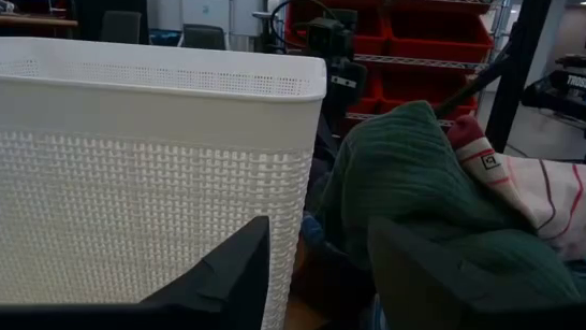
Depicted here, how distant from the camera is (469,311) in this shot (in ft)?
0.189

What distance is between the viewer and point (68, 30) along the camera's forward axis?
11.985ft

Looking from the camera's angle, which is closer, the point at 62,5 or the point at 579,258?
the point at 579,258

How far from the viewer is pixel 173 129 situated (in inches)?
5.69

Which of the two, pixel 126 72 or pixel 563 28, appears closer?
pixel 126 72

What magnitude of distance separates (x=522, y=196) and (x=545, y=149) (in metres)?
3.990

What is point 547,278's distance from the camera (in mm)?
179

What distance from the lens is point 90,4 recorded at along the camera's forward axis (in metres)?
3.659

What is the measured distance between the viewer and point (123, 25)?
10.383 feet

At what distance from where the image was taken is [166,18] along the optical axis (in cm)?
457.9

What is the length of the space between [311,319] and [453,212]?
0.575 ft

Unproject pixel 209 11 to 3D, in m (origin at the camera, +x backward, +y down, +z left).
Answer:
(-4.557, -2.001, 1.086)

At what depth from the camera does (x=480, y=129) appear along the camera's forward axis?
0.221 metres

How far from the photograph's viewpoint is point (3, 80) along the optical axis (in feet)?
0.465

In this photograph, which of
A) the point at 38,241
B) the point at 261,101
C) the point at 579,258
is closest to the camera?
the point at 261,101

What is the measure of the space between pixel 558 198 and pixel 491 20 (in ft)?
7.639

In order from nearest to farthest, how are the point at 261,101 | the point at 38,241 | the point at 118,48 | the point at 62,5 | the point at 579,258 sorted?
the point at 261,101 → the point at 38,241 → the point at 579,258 → the point at 118,48 → the point at 62,5

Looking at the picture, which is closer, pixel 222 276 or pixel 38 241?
pixel 222 276

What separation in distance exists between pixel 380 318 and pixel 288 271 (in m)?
0.061

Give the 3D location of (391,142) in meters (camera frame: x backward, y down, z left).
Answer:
(-0.201, -0.013, -0.057)

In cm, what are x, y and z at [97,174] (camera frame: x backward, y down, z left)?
(-15.6, 0.4, 8.9)

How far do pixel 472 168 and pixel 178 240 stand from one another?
0.179 meters

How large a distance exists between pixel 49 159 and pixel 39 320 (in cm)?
14.8
